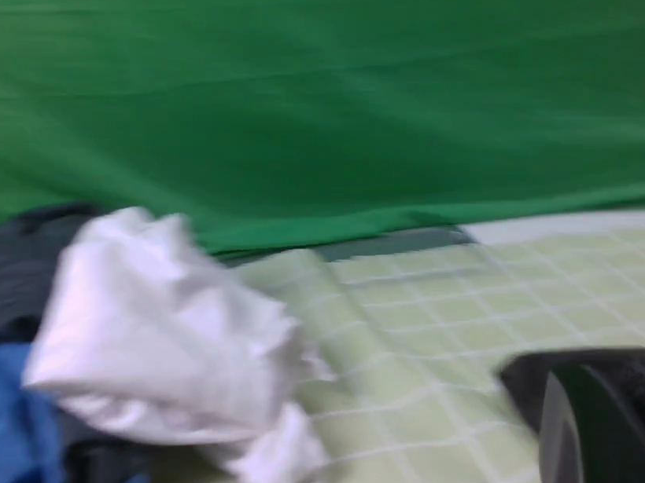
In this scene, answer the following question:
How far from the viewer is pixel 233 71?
0.610 metres

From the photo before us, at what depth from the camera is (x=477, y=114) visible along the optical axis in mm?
688

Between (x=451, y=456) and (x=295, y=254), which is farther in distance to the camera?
(x=295, y=254)

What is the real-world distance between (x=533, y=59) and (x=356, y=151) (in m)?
0.193

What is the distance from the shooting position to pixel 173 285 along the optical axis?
40.9cm

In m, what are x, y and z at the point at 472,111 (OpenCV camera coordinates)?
(0.145, -0.126, 0.684)

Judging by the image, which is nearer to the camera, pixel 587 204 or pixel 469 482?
pixel 469 482

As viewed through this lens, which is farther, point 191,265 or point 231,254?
point 231,254

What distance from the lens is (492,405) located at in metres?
0.465

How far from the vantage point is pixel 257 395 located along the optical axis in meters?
0.394

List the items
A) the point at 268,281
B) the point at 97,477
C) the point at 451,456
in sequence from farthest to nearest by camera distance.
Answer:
the point at 268,281, the point at 451,456, the point at 97,477

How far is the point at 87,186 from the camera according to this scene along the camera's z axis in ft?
2.019

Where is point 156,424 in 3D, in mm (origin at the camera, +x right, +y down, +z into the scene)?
(-83, 92, 361)

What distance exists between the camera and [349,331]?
1.727 ft

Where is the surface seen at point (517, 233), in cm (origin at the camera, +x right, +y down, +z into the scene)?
(19.7, -0.8, 71.7)

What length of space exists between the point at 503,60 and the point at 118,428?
498mm

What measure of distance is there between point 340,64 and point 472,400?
0.323 meters

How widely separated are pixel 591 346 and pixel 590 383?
465mm

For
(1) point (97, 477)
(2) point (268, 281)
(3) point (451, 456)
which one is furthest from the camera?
(2) point (268, 281)

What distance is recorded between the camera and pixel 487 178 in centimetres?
71.8

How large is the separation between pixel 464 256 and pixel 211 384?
35.3 cm

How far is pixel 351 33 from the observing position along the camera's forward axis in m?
0.623

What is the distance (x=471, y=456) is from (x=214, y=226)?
334mm
